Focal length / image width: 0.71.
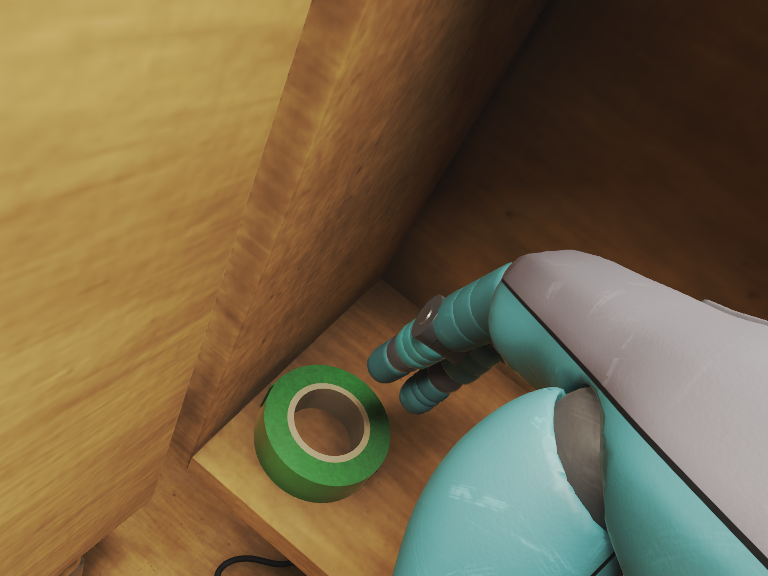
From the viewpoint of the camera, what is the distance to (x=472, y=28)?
0.576ft

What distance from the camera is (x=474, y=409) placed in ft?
1.064

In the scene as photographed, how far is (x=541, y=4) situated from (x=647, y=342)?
20.9 centimetres

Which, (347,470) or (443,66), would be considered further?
(347,470)

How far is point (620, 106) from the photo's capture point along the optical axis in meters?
0.250

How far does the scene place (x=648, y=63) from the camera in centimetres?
23.7

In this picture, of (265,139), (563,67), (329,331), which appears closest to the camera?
(265,139)

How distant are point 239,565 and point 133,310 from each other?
516 mm

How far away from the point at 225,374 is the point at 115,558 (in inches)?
16.71

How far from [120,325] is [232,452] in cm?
14.7

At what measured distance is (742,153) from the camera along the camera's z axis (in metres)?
0.236

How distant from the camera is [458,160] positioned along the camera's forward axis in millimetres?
301

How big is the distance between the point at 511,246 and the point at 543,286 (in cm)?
20.7

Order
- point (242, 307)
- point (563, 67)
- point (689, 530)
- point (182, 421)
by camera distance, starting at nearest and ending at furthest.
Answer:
point (689, 530) → point (242, 307) → point (182, 421) → point (563, 67)

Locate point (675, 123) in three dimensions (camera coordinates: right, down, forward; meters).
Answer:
(0.129, -0.073, 0.243)

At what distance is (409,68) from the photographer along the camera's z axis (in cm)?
15.1

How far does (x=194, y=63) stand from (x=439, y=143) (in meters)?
0.177

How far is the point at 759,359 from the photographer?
0.204ft

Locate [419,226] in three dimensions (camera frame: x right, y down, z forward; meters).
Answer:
(0.022, -0.037, 0.333)

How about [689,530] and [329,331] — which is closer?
[689,530]

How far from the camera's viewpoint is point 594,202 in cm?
27.6

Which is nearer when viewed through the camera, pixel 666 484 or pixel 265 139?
pixel 666 484

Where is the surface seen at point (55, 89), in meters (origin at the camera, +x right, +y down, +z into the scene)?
(-0.040, -0.024, 0.067)
